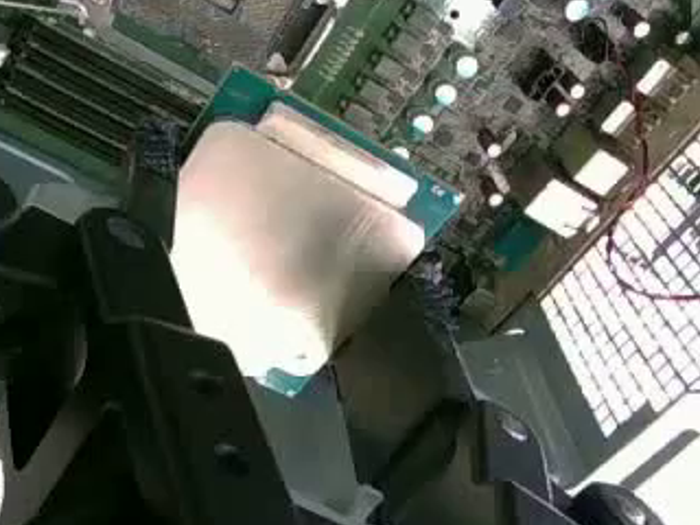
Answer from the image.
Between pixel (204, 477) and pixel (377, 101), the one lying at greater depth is pixel (377, 101).
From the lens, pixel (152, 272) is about ten centimetres away.
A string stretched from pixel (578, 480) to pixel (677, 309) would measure six centimetres.
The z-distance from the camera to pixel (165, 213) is twelve centimetres.
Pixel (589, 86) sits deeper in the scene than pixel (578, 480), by seven centimetres.
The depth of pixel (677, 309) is twenty-nine centimetres.
